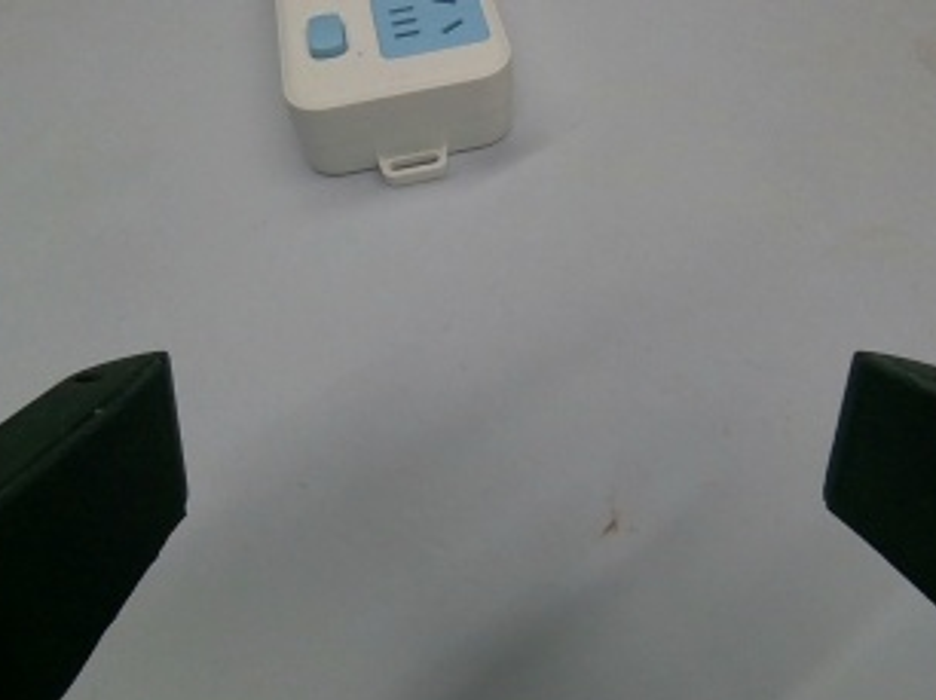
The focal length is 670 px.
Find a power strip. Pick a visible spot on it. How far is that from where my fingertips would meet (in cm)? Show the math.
Where the fingertips would meet: pixel (512, 411), depth ~ 11.4 cm
Power strip: pixel (396, 65), depth ~ 19.9 cm
Forward = object depth - fingertip depth = 19.9 - 11.4 = 8.5 cm
Right of the fingertips ~ -2.8 cm
Down from the fingertips ~ -9.8 cm
Distance = sqrt(forward**2 + right**2 + down**2) = sqrt(8.5**2 + (-2.8)**2 + (-9.8)**2) = 13.3 cm
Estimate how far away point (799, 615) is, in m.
0.145
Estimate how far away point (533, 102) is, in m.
0.228
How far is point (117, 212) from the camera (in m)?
0.221
